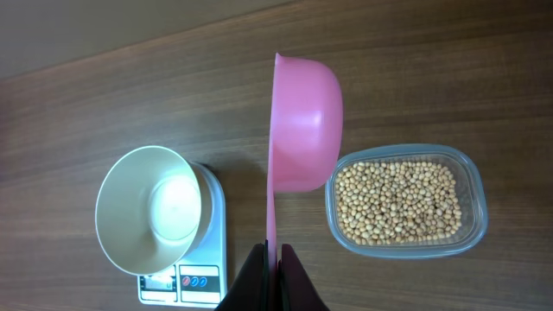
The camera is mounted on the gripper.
more distant: the point at 333,199 or the point at 166,278:
the point at 166,278
more distant: the point at 178,104 or the point at 83,77:
the point at 83,77
more distant: the point at 357,276 or the point at 302,21:
the point at 302,21
line length the point at 357,276 to the point at 358,72:
289 mm
the point at 358,72 z-depth:
421 mm
the point at 302,21 → the point at 166,278 length:
466 mm
